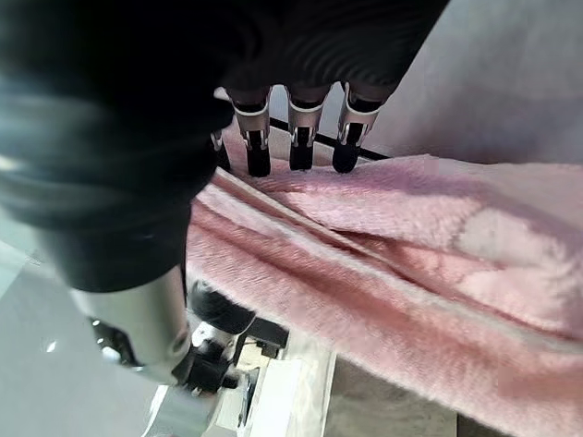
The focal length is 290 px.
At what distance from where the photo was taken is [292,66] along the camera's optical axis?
74 mm

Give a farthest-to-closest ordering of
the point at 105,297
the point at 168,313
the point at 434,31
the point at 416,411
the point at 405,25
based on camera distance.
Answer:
1. the point at 416,411
2. the point at 434,31
3. the point at 168,313
4. the point at 105,297
5. the point at 405,25

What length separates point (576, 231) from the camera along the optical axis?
0.111 metres

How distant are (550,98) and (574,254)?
9.4 centimetres

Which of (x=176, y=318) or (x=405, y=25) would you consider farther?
(x=176, y=318)

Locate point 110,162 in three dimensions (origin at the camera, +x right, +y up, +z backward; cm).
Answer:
(-3.3, 1.0, -5.2)

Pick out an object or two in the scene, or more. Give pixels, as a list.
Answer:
- cloth (383, 248)

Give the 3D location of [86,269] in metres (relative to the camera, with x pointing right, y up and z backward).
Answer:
(-0.058, -0.014, -0.080)

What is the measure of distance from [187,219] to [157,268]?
2.1 cm

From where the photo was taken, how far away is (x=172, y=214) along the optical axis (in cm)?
7.0

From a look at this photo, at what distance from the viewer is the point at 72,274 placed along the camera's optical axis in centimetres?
8.1

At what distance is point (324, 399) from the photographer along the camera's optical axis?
304 mm

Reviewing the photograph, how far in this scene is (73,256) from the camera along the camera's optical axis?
0.072 metres

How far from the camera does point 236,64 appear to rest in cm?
6.2

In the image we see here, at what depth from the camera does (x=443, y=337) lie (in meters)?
0.133

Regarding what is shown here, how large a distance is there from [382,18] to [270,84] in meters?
0.030

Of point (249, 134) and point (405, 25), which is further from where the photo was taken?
point (249, 134)
